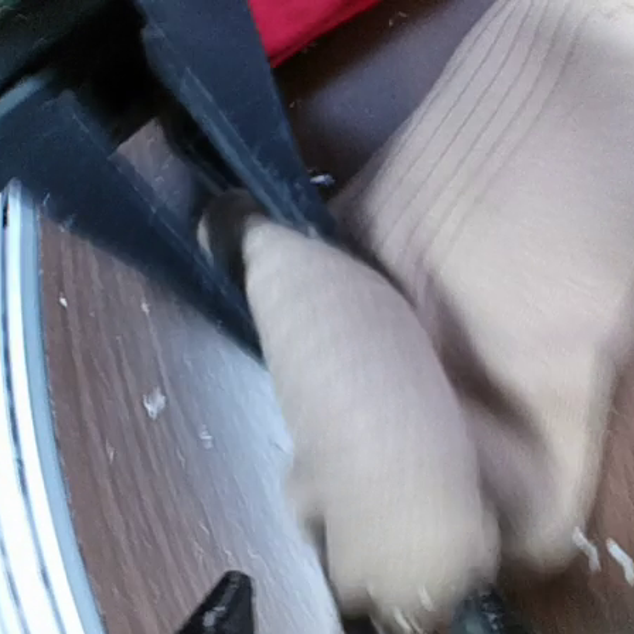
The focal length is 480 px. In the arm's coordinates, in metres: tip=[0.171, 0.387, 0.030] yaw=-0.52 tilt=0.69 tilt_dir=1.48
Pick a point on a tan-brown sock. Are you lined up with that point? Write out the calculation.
Tan-brown sock: pixel (387, 474)
Where the gripper would land if it went straight down: (380, 567)
Gap right in the picture ≈ 0.011 m
Gap up in the picture ≈ 0.028 m
Picture right, in the arm's axes = (cos(yaw), sin(yaw)) = (cos(-0.52), sin(-0.52)) = (0.868, -0.497)
Picture up, in the arm's axes = (-sin(yaw), cos(yaw)) = (0.497, 0.868)
Move = gap right × picture right + gap up × picture up = 0.011 × (0.868, -0.497) + 0.028 × (0.497, 0.868) = (0.023, 0.019) m
Goal = tip + move = (0.171, 0.387) + (0.023, 0.019) = (0.194, 0.406) m
Length of the move = √(0.023² + 0.019²) = 0.030 m
Lined up (within 0.02 m)? 0.030 ≥ 0.02, so no
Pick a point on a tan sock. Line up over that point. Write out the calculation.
Tan sock: pixel (534, 201)
Where the gripper would land if it went straight down: (380, 567)
Gap right in the picture ≈ 0.045 m
Gap up in the picture ≈ 0.091 m
Picture right, in the arm's axes = (cos(yaw), sin(yaw)) = (cos(-0.52), sin(-0.52)) = (0.868, -0.497)
Picture up, in the arm's axes = (-sin(yaw), cos(yaw)) = (0.497, 0.868)
Move = gap right × picture right + gap up × picture up = 0.045 × (0.868, -0.497) + 0.091 × (0.497, 0.868) = (0.084, 0.057) m
Goal = tip + move = (0.171, 0.387) + (0.084, 0.057) = (0.255, 0.444) m
Length of the move = √(0.084² + 0.057²) = 0.102 m
Lined up before moving (within 0.02 m)? 0.102 ≥ 0.02, so no
